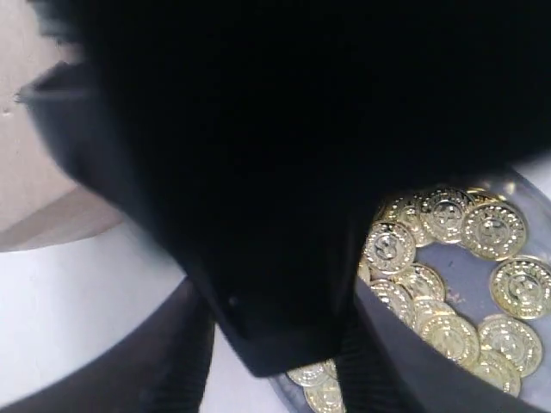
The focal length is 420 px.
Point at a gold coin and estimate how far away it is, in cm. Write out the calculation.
Pixel: (521, 280)
Opposite edges: (520, 255), (520, 318)
Span in the image = 318 - 255 = 63 px
Real span ≈ 3.6 cm
Depth = focal length · real span / span in the image = 420 · 3.6 / 63 = 24.0 cm
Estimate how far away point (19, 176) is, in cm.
25.3
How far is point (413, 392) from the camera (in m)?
0.064
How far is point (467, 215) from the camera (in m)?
0.251
